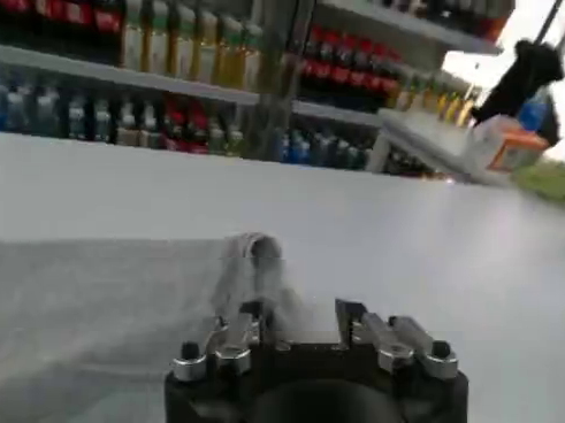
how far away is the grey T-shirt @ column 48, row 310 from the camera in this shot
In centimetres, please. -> 24.2 cm
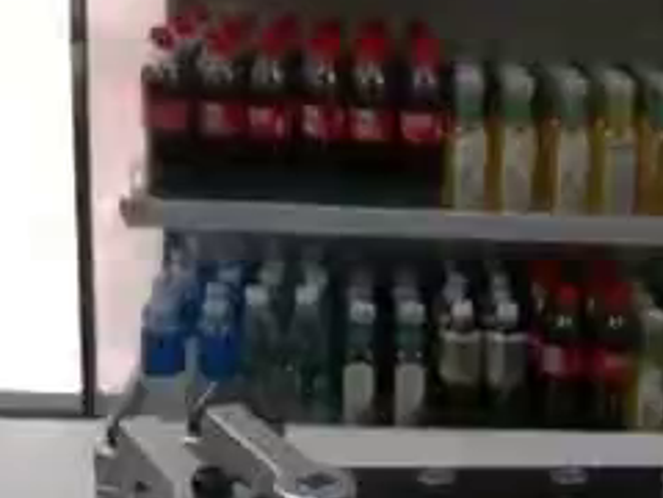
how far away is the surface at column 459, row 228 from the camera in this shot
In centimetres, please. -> 128.1 cm
